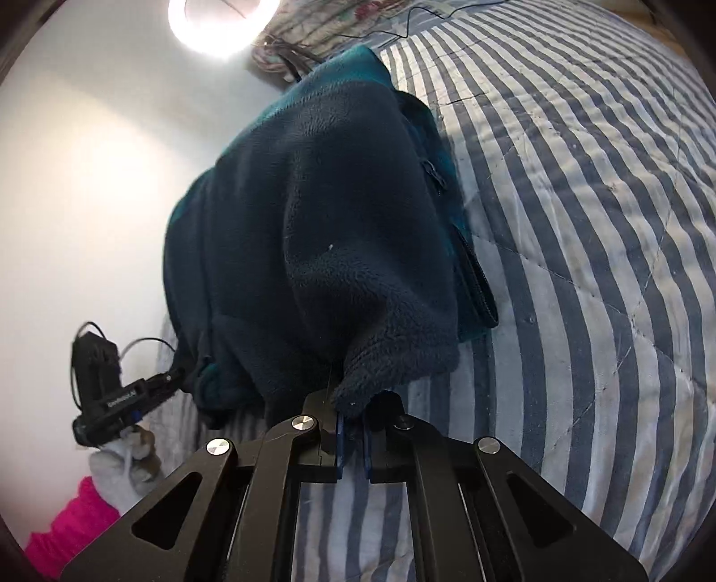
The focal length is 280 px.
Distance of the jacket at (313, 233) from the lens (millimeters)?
~94 mm

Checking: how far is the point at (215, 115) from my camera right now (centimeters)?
~67.1 cm

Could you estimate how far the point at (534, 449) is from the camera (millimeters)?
~80 mm

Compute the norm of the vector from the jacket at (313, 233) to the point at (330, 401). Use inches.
~2.3 in

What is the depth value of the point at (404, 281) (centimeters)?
~8.6 cm

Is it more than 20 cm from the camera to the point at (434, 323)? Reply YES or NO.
NO

